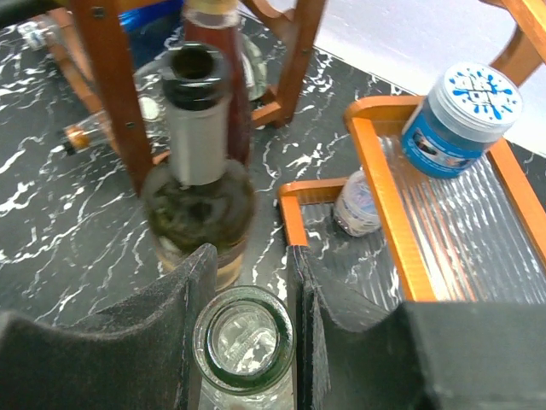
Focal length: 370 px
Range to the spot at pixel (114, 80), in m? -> 0.279 meters
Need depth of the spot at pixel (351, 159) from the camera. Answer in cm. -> 50.5 centimeters
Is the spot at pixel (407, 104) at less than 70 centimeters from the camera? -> Yes
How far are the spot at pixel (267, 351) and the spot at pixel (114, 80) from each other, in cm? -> 25.0 centimeters
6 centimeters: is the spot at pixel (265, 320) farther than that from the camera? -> Yes
